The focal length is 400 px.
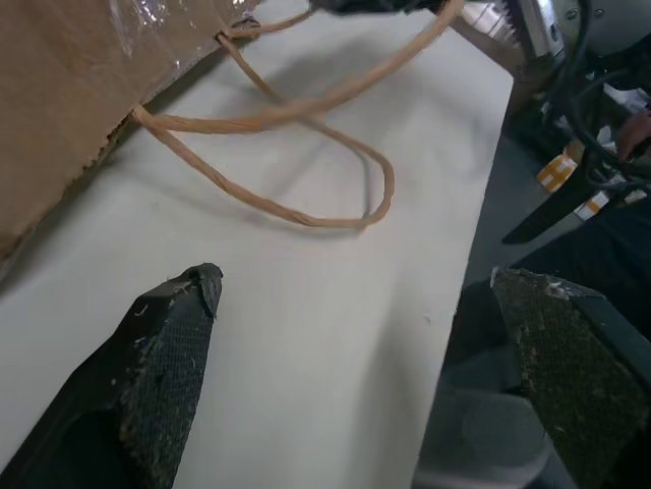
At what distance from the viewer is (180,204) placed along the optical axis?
0.402ft

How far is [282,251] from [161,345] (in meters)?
0.067

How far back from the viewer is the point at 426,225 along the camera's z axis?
0.180 m

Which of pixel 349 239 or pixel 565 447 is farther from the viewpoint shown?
pixel 349 239

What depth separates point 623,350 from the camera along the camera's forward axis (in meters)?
0.063

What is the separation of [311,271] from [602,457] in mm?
89

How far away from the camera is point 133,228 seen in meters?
0.112

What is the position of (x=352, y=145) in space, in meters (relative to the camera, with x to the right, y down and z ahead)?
(0.013, -0.049, 0.191)

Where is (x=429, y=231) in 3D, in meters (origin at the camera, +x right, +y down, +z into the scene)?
(0.047, -0.007, 0.179)

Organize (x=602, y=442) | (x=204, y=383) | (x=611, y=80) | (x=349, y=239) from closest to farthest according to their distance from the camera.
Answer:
(x=602, y=442) → (x=204, y=383) → (x=349, y=239) → (x=611, y=80)

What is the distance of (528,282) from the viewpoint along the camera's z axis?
3.49 inches

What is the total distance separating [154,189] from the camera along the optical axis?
0.396 ft

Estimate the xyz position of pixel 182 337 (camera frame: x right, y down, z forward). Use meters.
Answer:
(-0.027, 0.017, 0.077)

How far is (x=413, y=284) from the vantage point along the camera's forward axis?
15.2 cm

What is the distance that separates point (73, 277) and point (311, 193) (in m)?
0.087

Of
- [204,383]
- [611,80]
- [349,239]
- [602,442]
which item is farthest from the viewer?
[611,80]

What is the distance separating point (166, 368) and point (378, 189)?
131 millimetres

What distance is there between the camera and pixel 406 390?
0.121m

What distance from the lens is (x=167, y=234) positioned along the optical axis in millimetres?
115

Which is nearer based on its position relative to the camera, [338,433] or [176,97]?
[338,433]

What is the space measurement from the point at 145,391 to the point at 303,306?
2.49 inches

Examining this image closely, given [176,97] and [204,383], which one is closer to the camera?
[204,383]

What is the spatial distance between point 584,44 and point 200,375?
0.816 feet
